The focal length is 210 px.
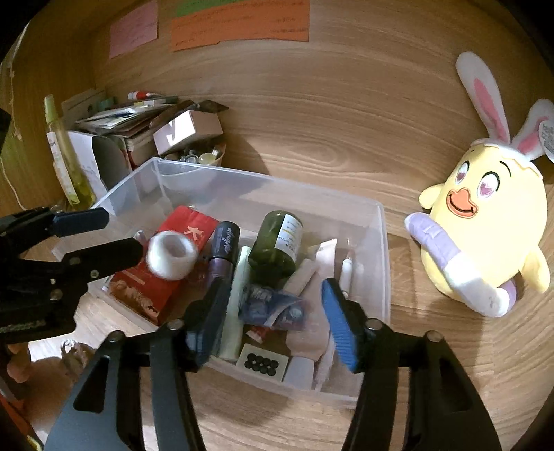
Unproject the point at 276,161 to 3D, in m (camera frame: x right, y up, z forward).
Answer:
(0.005, 0.101, 0.304)

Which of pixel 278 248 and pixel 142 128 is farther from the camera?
pixel 142 128

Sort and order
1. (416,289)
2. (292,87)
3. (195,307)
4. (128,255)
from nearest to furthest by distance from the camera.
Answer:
(195,307)
(128,255)
(416,289)
(292,87)

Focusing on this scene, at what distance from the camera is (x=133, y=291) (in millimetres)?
144

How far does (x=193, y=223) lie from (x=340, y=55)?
0.257 meters

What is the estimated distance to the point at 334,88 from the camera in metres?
0.209

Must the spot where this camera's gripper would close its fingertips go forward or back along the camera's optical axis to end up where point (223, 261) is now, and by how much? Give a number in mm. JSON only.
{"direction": "forward", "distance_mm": 55}

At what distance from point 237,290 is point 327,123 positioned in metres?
0.222

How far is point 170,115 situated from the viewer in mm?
223

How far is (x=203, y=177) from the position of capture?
216 millimetres

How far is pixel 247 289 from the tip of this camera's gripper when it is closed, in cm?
4.7

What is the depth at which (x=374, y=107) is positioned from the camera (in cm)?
20.6

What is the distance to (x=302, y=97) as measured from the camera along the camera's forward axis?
230 mm

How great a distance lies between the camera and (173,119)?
0.750 feet

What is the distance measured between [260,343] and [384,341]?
10.8cm

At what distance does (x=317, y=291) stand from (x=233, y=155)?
24.1 cm

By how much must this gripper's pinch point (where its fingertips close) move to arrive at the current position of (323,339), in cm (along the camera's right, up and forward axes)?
(3.8, -4.9, 2.0)

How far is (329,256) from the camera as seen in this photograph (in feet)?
0.657

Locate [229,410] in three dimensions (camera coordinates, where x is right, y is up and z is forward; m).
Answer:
(-0.033, -0.134, 0.116)

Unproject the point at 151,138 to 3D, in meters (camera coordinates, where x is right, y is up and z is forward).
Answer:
(-0.174, 0.132, 0.251)

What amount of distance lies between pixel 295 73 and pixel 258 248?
213mm

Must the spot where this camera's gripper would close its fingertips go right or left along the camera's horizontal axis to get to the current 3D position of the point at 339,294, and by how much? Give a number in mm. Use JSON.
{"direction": "right", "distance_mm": 31}

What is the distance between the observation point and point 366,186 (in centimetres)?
28.0

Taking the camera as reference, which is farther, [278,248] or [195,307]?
[278,248]

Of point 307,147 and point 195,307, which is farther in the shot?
point 307,147

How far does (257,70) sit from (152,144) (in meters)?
0.179

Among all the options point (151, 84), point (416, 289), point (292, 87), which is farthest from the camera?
point (151, 84)
